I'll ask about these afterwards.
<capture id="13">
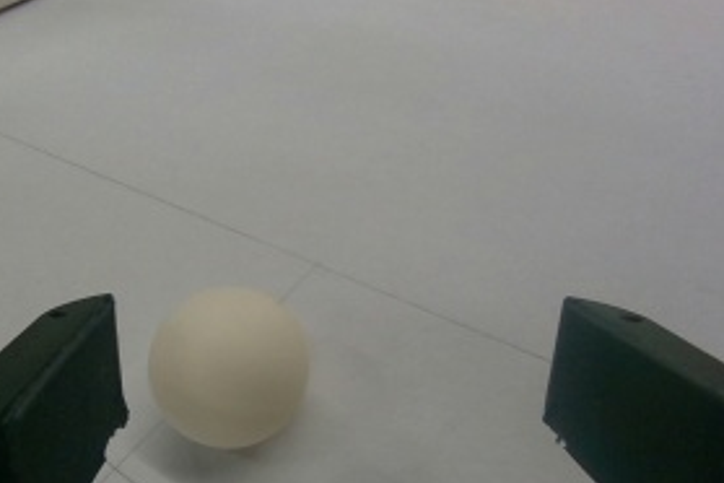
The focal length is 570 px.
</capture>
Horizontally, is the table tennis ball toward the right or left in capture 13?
left
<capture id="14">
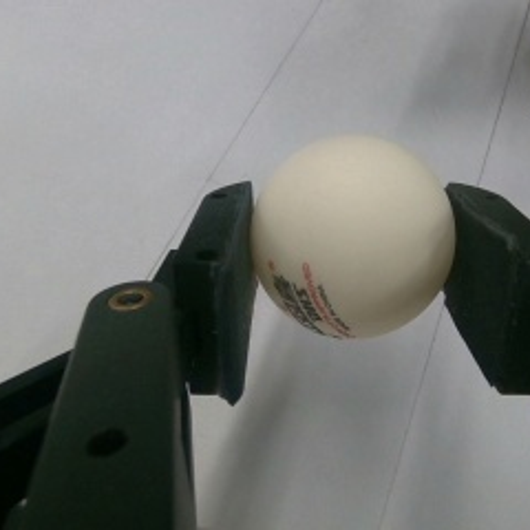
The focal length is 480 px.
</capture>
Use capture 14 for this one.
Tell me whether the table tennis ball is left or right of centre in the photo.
right
